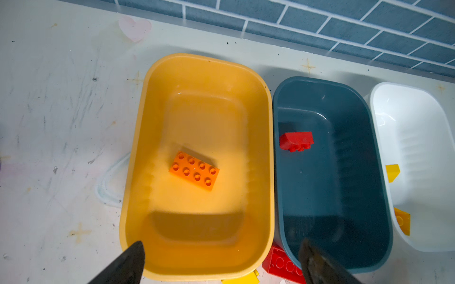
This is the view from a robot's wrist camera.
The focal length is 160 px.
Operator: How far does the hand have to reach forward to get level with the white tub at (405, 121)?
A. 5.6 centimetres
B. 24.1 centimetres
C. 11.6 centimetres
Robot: B
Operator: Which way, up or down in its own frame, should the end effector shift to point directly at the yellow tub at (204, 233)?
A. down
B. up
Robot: A
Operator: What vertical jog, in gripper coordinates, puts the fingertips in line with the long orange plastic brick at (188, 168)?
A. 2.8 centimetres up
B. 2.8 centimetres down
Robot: B
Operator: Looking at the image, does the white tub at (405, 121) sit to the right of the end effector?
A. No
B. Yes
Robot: B
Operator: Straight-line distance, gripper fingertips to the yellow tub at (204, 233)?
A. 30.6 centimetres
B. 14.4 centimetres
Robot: B
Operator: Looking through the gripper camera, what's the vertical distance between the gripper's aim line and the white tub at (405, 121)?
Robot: 0.1 centimetres up.
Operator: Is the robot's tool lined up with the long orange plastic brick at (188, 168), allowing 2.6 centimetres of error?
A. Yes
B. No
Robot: B
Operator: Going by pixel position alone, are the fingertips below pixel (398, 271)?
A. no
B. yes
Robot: A
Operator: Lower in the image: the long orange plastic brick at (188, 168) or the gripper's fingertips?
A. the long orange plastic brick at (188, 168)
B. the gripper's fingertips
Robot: B
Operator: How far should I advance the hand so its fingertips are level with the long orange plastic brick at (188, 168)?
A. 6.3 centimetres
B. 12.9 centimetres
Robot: B
